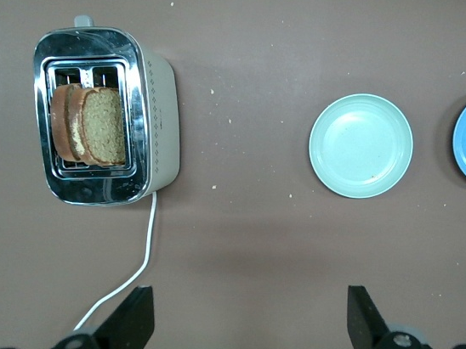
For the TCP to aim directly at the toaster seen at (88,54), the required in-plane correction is 0.241 metres left and 0.192 metres up.
